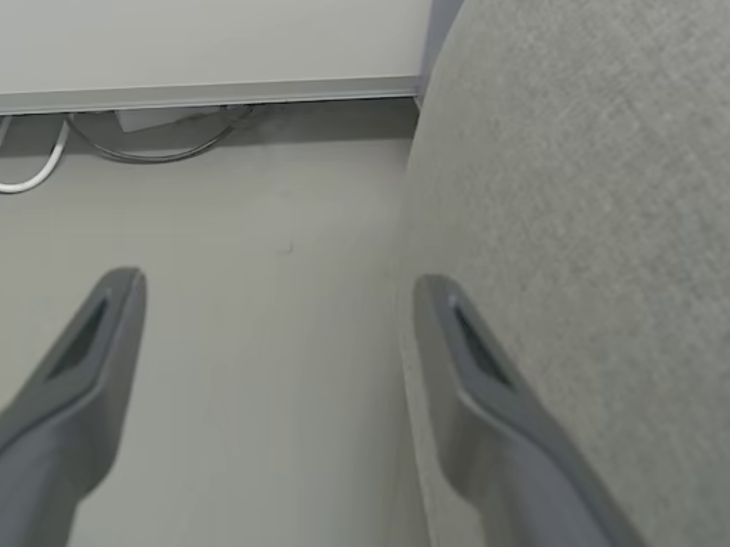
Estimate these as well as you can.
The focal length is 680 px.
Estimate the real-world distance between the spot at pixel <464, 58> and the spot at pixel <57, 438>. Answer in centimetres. roughly 22.0 cm
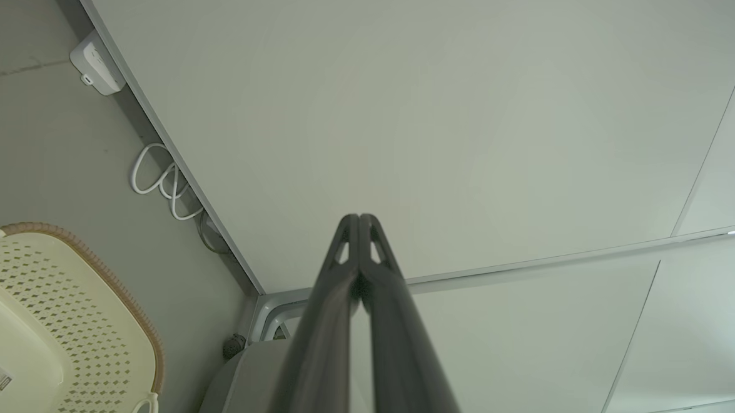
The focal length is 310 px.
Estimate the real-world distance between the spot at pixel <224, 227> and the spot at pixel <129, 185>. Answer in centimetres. roughly 22.9 cm
